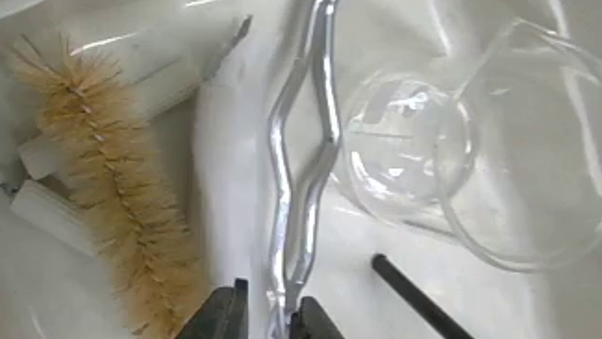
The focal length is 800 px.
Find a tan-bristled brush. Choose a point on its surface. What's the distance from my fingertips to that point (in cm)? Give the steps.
Where the fingertips would meet: at (263, 312), depth ≈ 14.9 cm
Tan-bristled brush: at (113, 173), depth ≈ 23.7 cm
Forward = object depth - fingertip depth = 23.7 - 14.9 = 8.8 cm
Right of the fingertips ≈ -4.6 cm
Down from the fingertips ≈ -3.1 cm
Total distance = √(forward² + right² + down²) = √(8.8² + (-4.6)² + (-3.1)²) = 10.4 cm
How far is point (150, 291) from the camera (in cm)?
24.5
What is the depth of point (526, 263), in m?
0.285
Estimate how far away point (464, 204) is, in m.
0.279
